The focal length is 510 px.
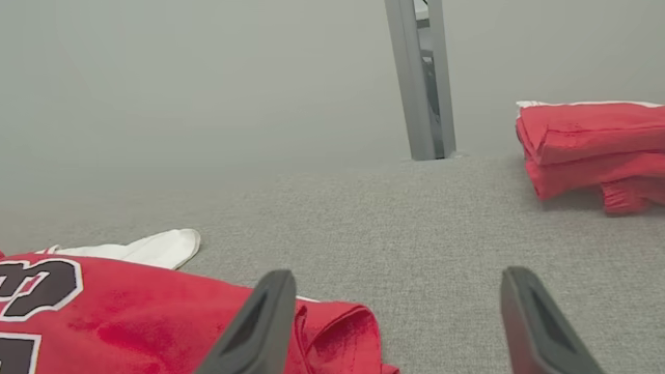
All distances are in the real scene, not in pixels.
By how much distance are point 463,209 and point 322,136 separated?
0.456m

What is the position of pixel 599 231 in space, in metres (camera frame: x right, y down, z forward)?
(0.152, 0.025, 0.277)

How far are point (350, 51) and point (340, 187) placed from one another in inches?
13.15

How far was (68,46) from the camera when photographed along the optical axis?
0.797 metres

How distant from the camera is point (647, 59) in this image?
62.3 centimetres

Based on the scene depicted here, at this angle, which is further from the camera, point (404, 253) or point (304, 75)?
point (304, 75)

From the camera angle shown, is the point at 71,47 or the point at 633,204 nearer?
the point at 633,204

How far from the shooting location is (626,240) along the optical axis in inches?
10.41

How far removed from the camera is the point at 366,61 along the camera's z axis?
70.5cm

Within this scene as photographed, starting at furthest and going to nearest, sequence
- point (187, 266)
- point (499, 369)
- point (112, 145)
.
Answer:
point (112, 145), point (187, 266), point (499, 369)

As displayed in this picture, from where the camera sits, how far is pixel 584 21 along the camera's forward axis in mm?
625

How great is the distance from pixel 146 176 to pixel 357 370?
2.427 feet

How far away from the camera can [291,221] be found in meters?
0.374

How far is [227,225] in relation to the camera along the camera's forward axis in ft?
1.278

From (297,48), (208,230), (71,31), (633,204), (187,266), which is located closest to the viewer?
(633,204)

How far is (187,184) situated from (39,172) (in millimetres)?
263

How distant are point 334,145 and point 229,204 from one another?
361mm

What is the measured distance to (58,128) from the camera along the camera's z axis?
0.871m

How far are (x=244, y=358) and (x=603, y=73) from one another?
69.6 cm

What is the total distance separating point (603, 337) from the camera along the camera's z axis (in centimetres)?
20.7

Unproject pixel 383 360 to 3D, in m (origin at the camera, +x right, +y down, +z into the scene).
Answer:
(0.022, 0.079, 0.225)

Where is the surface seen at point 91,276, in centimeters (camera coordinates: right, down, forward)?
(-12.4, 4.7, 27.4)

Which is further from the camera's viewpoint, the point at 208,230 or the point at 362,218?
the point at 208,230
